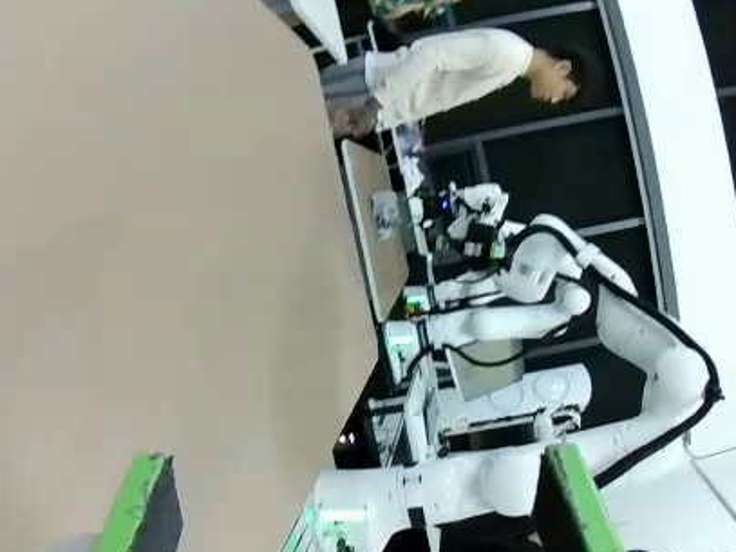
Query: Tell me whether the surface at (221, 113) is closer to the camera than the surface at (18, 96). Yes or no?
Result: No
Query: What's the distance from my viewpoint to the beige tabletop at (4, 199)? Report lengths in inches. Round it. Answer in a sentence.
Result: In camera coordinates, the beige tabletop at (4, 199) has a depth of 11 inches.
Query: Depth comparison between the surface at (675, 464) and the surface at (317, 446): which is farther? Answer in a sentence.
Result: For the surface at (675, 464) versus the surface at (317, 446), the deeper object is the surface at (675, 464).
Query: From where this photo was taken, how far away is the surface at (467, 473)? Report lengths in inches. Round it. Answer in a sentence.
Result: The surface at (467, 473) appears at a camera distance of 41 inches.
Query: Find the depth of the surface at (15, 413). Report lengths in inches. Round it. Answer in a sentence.
Result: In this image, the depth of the surface at (15, 413) is roughly 10 inches.
Query: What depth does the camera see the surface at (310, 377) at? Report lengths in inches. Round it. Answer in a sentence.
Result: The surface at (310, 377) appears at a camera distance of 29 inches.
Query: Give an estimate of the distance between the surface at (221, 113) and the surface at (18, 96). Report lengths in inches. Round it. Answer in a sentence.
Result: The direct distance between the surface at (221, 113) and the surface at (18, 96) works out to 13 inches.
